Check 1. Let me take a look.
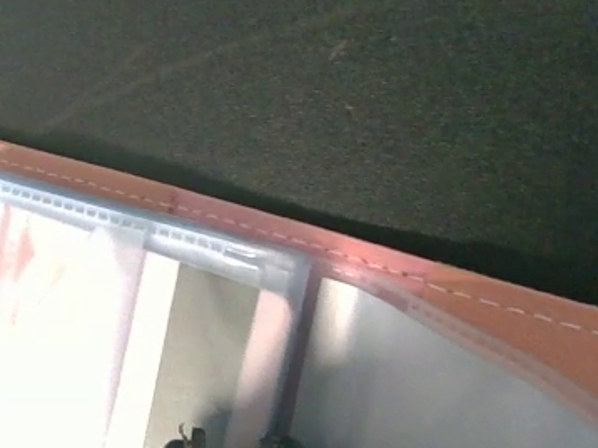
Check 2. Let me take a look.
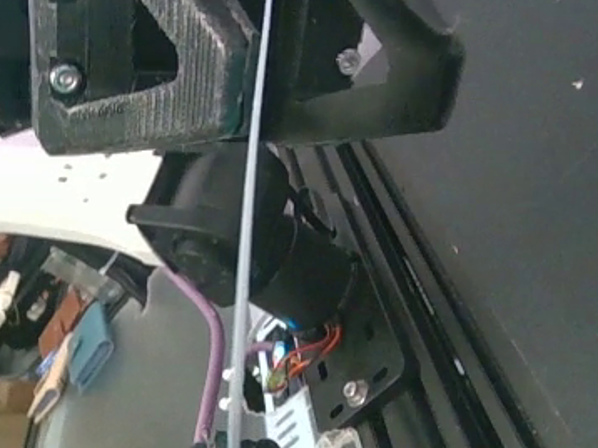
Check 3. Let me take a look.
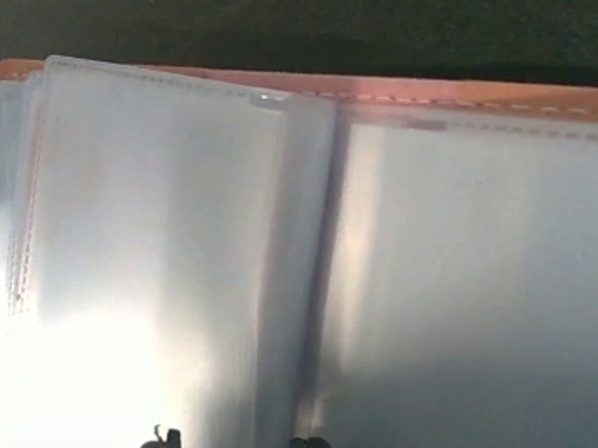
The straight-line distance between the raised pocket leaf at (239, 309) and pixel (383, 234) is 23 millimeters.
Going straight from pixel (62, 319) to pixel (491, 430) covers 72 millimeters.
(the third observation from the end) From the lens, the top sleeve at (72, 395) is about 100 millimeters away.
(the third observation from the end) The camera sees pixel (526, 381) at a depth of 77 millimeters.
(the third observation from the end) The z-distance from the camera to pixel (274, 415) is 90 millimeters.
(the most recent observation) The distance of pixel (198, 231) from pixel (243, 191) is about 10 millimeters.
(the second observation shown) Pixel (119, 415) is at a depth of 643 millimeters.
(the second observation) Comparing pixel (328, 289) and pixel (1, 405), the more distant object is pixel (1, 405).
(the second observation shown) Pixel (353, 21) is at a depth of 165 millimeters.
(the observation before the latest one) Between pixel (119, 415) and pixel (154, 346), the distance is 78 millimeters.
